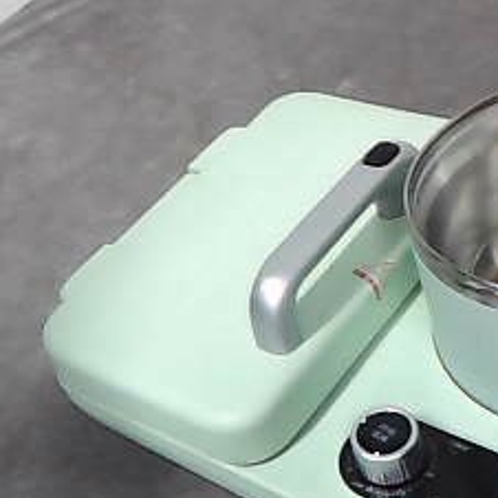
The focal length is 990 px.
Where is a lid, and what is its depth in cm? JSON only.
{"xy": [153, 349], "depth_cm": 53.1}
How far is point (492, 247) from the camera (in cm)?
50.3
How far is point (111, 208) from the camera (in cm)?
77.9
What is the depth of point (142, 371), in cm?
52.2
